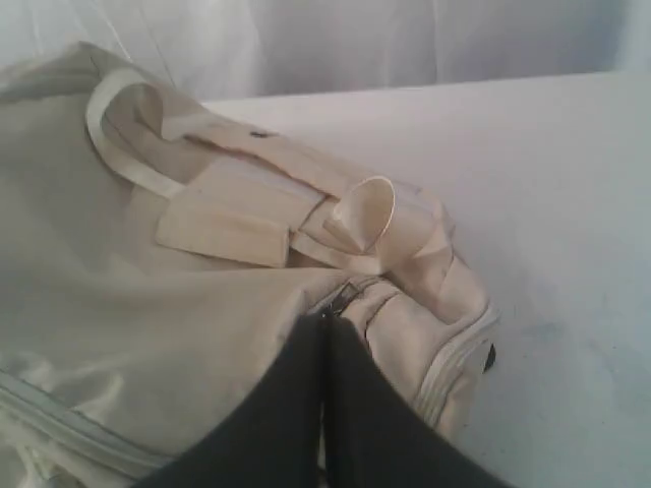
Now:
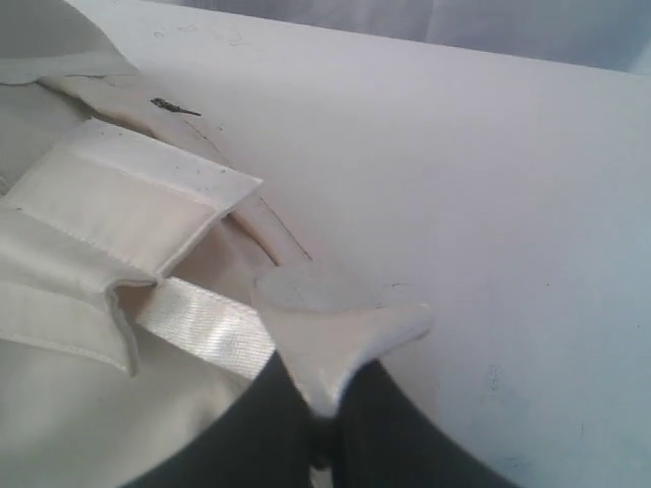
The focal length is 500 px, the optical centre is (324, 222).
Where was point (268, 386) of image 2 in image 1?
on the gripper
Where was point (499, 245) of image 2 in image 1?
[518, 186]
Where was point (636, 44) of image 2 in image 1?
[611, 49]
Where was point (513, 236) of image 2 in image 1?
[528, 179]
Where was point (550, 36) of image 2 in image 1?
[540, 57]
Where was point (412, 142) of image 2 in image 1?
[439, 134]
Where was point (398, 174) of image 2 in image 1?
[432, 155]
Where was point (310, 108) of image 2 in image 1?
[360, 126]
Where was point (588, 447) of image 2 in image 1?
[615, 305]
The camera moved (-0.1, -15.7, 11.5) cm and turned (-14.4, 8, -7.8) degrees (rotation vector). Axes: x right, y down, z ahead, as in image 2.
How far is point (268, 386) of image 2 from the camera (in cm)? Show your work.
In image 1: it moves with the camera, so can't triangulate
Estimated depth ≈ 8.4 cm
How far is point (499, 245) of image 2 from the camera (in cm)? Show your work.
In image 1: (518, 186)
Lens distortion: small
With the camera's turn undone = (518, 186) rotated by (14.4, -8, 7.8) degrees = (459, 82)
Parallax in y = 82 − 245 = -163 px
Pixels from centre = 82 − 222 = -140 px
Depth = (focal length × move down − pixels from centre × move ahead) / parallax = (500 × (-15.7) − (-140) × 11.5) / (-163) = (-7850 − (-1610)) / (-163) = -6240 / (-163) = 38.3 cm
